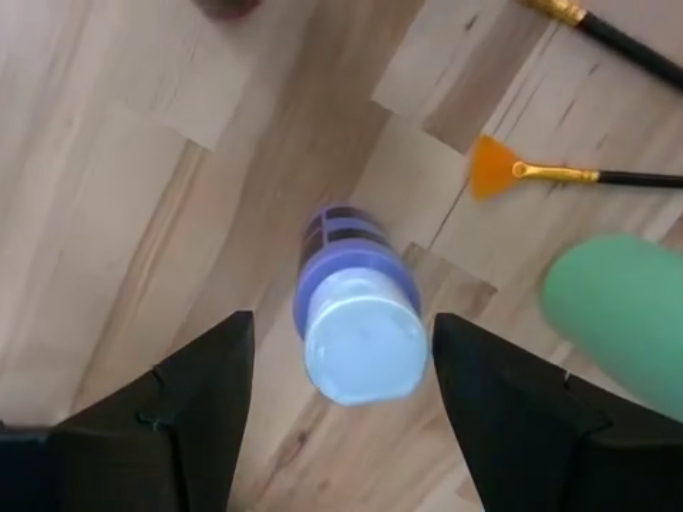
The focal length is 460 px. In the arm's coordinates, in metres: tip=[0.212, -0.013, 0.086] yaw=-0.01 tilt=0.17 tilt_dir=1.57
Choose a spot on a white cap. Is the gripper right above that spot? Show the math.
White cap: pixel (364, 330)
Going straight down, the gripper lands at: (343, 340)
Offset right in the picture: about 0.004 m
Offset up in the picture: about 0.006 m
Picture right, in the arm's axes = (cos(yaw), sin(yaw)) = (cos(-0.01), sin(-0.01)) = (1.000, -0.010)
Picture up, in the arm's axes = (-sin(yaw), cos(yaw)) = (0.010, 1.000)
Move = offset right * picture right + offset up * picture up = 0.004 * (1.000, -0.010) + 0.006 * (0.010, 1.000) = (0.004, 0.006) m
Target = tip + move = (0.212, -0.013) + (0.004, 0.006) = (0.216, -0.007) m
Length of the move = sqrt(0.004^2 + 0.006^2) = 0.007 m
Lined up (within 0.02 m)? 0.007 < 0.02, so yes
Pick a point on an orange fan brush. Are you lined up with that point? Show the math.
Orange fan brush: pixel (525, 171)
Going straight down, the gripper lands at: (343, 340)
Offset right in the picture: about 0.079 m
Offset up in the picture: about 0.041 m
Picture right, in the arm's axes = (cos(yaw), sin(yaw)) = (cos(-0.01), sin(-0.01)) = (1.000, -0.010)
Picture up, in the arm's axes = (-sin(yaw), cos(yaw)) = (0.010, 1.000)
Move = offset right * picture right + offset up * picture up = 0.079 * (1.000, -0.010) + 0.041 * (0.010, 1.000) = (0.079, 0.040) m
Target = tip + move = (0.212, -0.013) + (0.079, 0.040) = (0.291, 0.027) m
Length of the move = sqrt(0.079^2 + 0.040^2) = 0.089 m
Lined up (within 0.02 m)? 0.089 >= 0.02, so no
